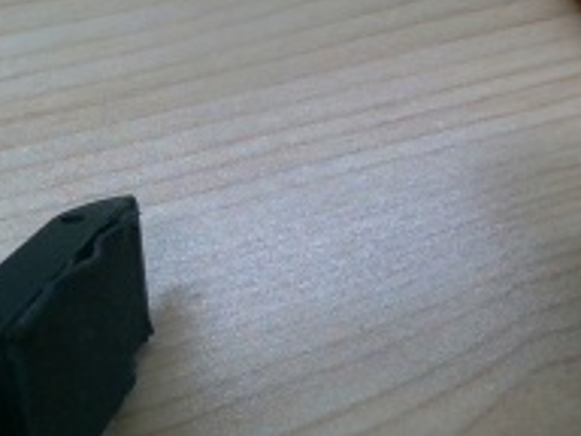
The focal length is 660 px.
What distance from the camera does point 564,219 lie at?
110mm

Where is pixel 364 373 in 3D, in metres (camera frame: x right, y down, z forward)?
(0.011, 0.024, 0.100)

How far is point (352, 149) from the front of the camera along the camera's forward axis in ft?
0.387

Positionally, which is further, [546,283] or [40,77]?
[40,77]

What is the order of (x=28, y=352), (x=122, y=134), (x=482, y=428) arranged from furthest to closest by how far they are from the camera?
(x=122, y=134), (x=482, y=428), (x=28, y=352)

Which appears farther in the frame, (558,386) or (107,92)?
(107,92)

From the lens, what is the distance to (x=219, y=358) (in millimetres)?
102

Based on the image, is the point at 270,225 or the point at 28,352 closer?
the point at 28,352

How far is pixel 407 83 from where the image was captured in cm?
12.4

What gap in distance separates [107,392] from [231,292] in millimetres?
31

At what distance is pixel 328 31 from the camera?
0.131 metres

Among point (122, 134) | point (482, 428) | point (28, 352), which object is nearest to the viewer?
point (28, 352)

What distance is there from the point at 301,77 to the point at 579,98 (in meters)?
0.053

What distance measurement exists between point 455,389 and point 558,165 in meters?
0.045

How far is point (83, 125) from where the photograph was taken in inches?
4.85

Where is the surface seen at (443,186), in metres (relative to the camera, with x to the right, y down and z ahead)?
(0.027, -0.006, 0.114)

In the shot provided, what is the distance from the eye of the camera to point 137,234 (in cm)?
8.8

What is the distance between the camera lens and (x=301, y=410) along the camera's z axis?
98mm

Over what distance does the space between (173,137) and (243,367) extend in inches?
1.75

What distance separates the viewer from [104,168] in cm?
11.9

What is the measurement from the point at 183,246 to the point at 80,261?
0.126ft

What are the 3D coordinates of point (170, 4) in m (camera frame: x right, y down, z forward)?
(-0.024, -0.044, 0.136)
